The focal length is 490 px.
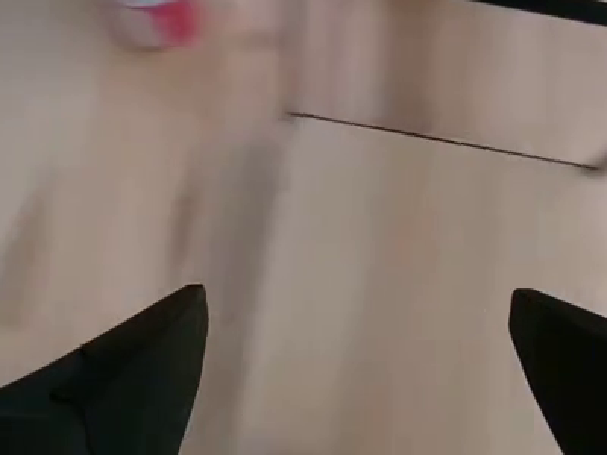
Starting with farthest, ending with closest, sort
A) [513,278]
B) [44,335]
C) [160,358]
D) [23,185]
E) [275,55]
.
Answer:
[275,55], [23,185], [44,335], [513,278], [160,358]

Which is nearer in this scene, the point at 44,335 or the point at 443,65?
the point at 44,335

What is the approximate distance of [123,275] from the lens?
0.334 metres

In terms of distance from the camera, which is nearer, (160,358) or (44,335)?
(160,358)

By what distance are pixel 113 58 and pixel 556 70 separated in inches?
13.54

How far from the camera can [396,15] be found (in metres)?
0.388

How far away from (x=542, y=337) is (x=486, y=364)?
206mm

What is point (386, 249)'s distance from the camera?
296mm

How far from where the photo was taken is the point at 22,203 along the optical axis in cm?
34.4

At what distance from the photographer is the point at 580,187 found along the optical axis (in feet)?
1.012

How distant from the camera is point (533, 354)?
0.095 m

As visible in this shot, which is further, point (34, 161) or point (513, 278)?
point (34, 161)

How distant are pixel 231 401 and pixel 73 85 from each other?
9.96 inches

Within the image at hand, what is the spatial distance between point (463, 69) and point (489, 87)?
0.081 feet

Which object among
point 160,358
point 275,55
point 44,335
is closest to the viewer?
point 160,358

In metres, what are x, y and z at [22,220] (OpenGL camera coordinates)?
(-0.191, 0.005, -0.341)

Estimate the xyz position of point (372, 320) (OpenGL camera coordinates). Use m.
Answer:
(0.041, -0.054, -0.286)

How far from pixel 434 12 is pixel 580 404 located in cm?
37.4

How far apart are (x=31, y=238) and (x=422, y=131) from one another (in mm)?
285

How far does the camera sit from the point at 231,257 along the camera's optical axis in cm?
33.8

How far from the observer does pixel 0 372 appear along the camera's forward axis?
317 millimetres

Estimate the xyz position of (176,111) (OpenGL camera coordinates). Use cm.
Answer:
(-9.2, 8.5, -36.3)

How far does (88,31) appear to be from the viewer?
0.378m
